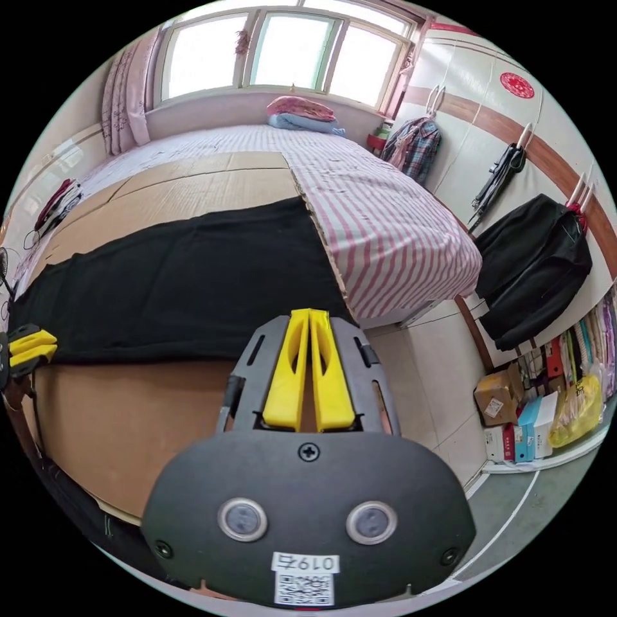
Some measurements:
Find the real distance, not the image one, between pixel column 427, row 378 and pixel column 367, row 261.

Close to 43.9 inches.

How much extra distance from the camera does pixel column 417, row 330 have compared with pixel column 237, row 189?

32.6 inches farther.

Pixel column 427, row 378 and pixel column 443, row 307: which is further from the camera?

It's pixel column 443, row 307.

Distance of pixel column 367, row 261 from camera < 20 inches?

Yep.

